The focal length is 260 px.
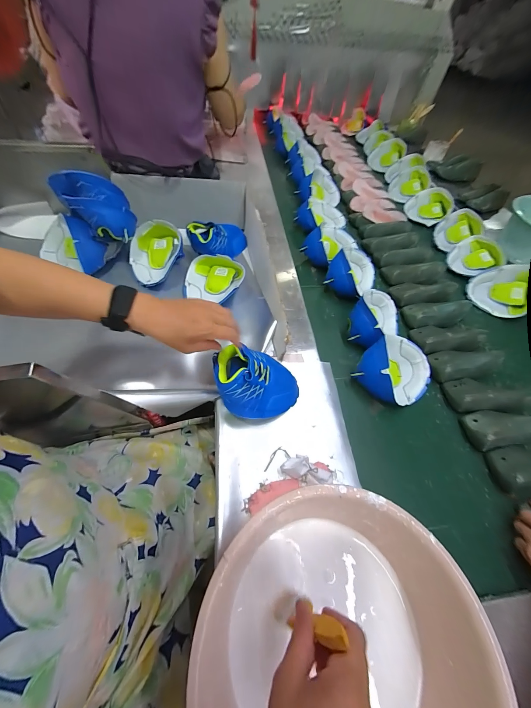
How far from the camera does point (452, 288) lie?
768mm

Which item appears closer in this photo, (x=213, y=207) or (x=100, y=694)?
(x=100, y=694)

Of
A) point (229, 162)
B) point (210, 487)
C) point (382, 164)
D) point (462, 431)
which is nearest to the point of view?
point (210, 487)

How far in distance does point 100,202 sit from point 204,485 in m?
0.652

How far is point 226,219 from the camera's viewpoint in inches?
32.87

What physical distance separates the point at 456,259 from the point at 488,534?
0.842m

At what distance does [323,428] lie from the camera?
517mm

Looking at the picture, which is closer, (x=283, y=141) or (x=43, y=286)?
(x=43, y=286)

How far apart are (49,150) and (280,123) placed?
4.078ft

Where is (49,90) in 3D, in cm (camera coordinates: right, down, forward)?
(-131.4, -160.4, 160.4)

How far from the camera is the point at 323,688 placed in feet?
0.656

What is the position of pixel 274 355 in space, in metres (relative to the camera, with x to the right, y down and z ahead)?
(0.020, 0.003, 0.600)

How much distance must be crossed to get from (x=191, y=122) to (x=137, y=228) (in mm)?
350

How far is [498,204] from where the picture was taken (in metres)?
1.146

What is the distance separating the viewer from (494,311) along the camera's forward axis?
0.804 m

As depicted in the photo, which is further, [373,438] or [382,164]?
[382,164]

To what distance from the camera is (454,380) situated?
0.630 m

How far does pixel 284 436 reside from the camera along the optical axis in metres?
0.506

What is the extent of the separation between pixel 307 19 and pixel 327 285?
1449 millimetres

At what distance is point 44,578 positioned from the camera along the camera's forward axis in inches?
7.57

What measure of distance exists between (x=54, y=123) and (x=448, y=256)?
2524 mm

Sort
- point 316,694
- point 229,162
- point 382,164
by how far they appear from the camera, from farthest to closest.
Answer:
point 382,164
point 229,162
point 316,694

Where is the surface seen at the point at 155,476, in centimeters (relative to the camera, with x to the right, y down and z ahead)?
(-18.5, 20.5, 44.1)
